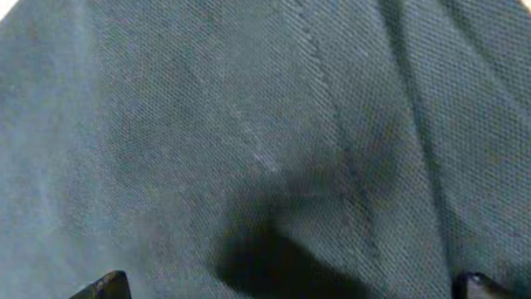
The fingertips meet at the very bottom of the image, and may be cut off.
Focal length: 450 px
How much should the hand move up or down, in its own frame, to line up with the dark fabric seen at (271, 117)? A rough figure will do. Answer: In the gripper's frame, the dark fabric seen at (271, 117) sits relative to its pointing line, up or down, at 3 centimeters up.
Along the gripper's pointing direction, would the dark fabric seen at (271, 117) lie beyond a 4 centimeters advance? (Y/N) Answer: N
